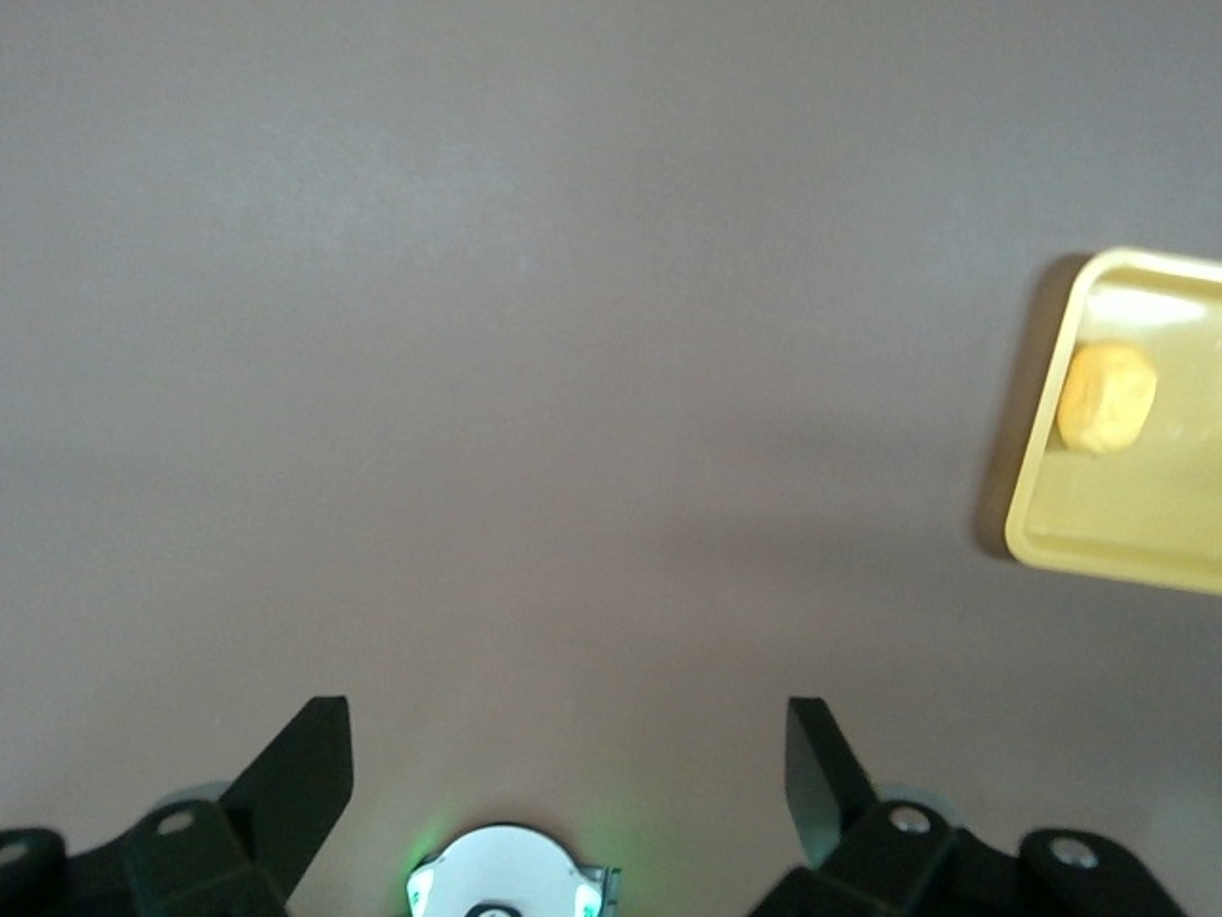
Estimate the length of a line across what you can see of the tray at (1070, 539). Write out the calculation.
Physical size: about 26.7 cm
Edges: (1110, 578), (1159, 255)
Size in pixels = sqrt((1159 - 1110)^2 + (578 - 255)^2) = 327 px
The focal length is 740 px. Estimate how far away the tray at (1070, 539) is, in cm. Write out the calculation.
Distance = focal length * physical size / size in pixels = 740 * 26.7 / 327 = 60.4 cm
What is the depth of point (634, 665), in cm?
67.3
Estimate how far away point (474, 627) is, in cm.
66.7
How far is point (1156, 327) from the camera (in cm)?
60.3
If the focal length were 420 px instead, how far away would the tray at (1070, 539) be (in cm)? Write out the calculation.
Distance = focal length * physical size / size in pixels = 420 * 26.7 / 327 = 34.3 cm
